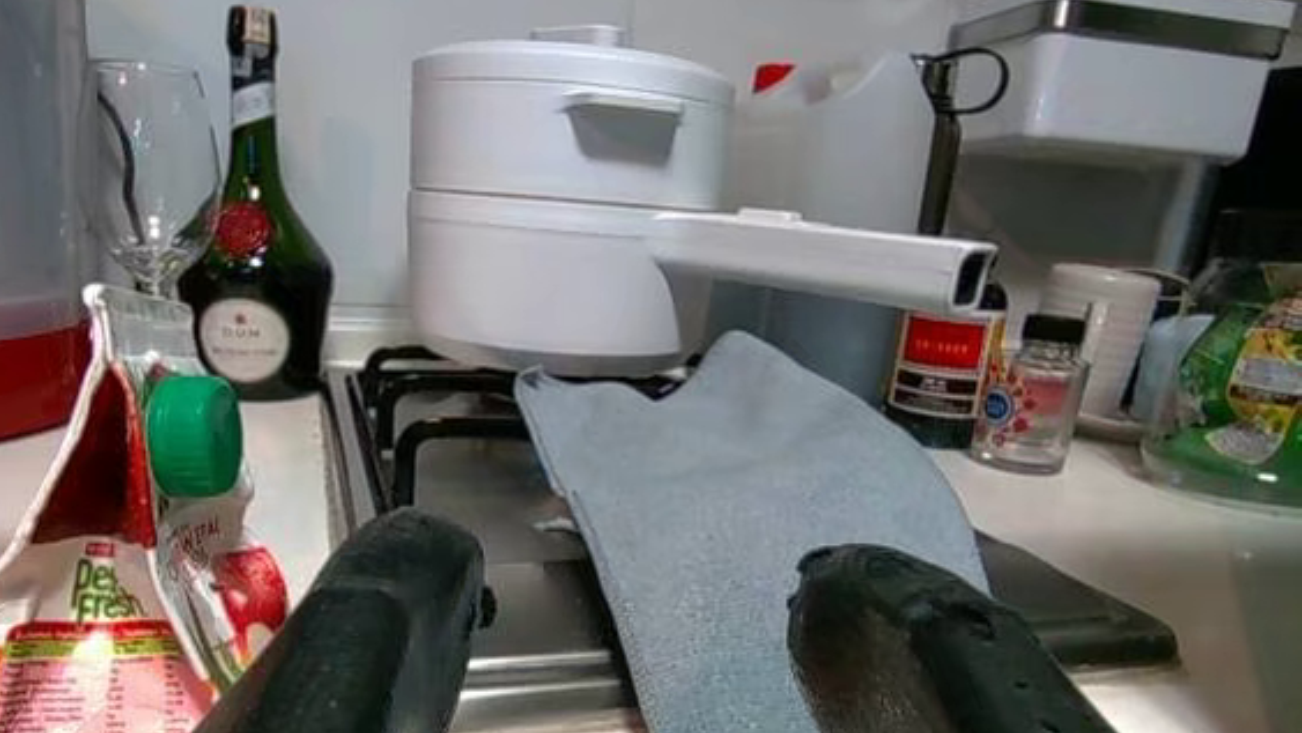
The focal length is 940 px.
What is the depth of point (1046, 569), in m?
0.369
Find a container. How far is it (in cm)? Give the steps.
Position in the image: (579, 119)
Endpoints: (412, 102), (726, 125)
Size in the image = √((726 - 412)² + (125 - 102)²) = 315 px
Real size ≈ 17.4 cm
Distance from the camera = focal length × real size / size in the image = 940 × 17.4 / 315 = 51.9 cm
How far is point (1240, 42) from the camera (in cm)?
70.2
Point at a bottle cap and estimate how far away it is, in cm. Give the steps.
Position in the image: (195, 428)
Endpoints: (194, 378), (194, 495)
Size in the image = 495 - 378 = 117 px
Real size ≈ 2.6 cm
Distance from the camera = focal length × real size / size in the image = 940 × 2.6 / 117 = 20.9 cm
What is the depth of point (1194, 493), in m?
0.557
